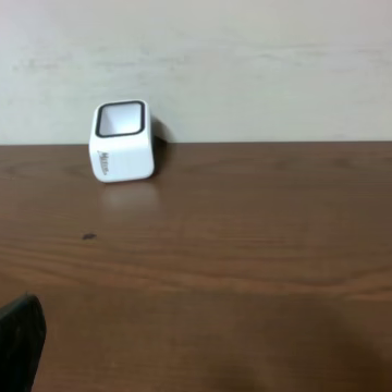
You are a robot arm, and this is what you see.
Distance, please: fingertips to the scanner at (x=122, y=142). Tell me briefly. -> About 42.8 centimeters from the scanner at (x=122, y=142).
